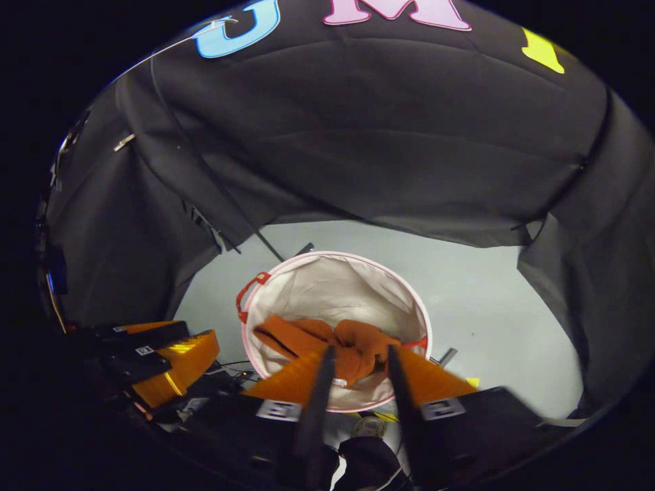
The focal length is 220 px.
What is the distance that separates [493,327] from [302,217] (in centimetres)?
113.2

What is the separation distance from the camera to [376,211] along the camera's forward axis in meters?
0.93

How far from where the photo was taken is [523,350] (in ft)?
1.97

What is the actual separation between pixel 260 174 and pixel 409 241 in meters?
0.78

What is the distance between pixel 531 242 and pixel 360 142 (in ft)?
3.28

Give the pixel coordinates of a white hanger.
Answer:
(183, 42)

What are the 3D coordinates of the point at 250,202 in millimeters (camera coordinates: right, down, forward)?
(-348, -218, 924)

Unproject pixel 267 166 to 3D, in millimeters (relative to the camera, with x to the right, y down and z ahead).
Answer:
(-237, -340, 772)

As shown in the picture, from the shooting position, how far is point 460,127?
444 millimetres

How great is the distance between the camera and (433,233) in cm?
97.0

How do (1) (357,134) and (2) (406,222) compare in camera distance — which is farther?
(2) (406,222)

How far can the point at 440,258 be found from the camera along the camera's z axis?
0.95 meters

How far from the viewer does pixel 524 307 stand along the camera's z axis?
70.5 centimetres

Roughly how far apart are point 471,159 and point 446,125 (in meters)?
0.17

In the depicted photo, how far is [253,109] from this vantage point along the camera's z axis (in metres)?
0.53

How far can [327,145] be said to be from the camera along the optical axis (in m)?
0.64

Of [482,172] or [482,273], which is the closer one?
[482,172]

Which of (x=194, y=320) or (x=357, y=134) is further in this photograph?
(x=194, y=320)

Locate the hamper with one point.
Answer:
[329,286]
